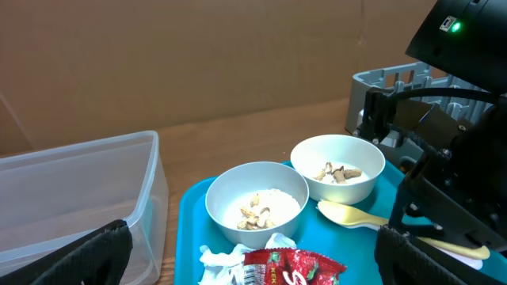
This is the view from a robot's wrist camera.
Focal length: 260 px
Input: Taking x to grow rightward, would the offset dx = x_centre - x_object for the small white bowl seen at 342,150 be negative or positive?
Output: Negative
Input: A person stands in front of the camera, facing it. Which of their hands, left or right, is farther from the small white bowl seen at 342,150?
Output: Right
